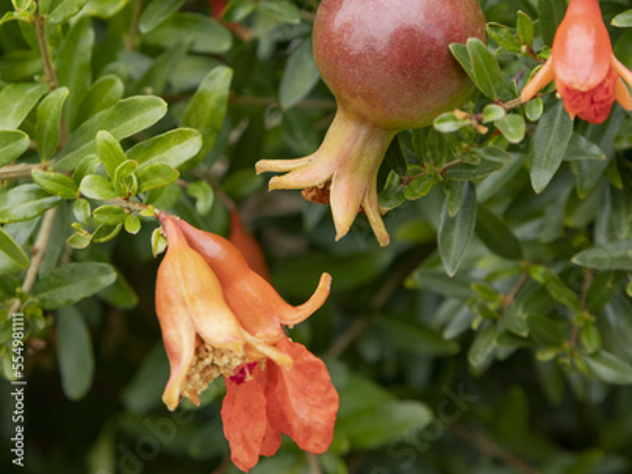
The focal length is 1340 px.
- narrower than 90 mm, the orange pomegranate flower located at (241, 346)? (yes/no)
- Yes
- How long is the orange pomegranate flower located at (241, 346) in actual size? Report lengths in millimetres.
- 55 mm
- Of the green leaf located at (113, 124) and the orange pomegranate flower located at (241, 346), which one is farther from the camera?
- The green leaf
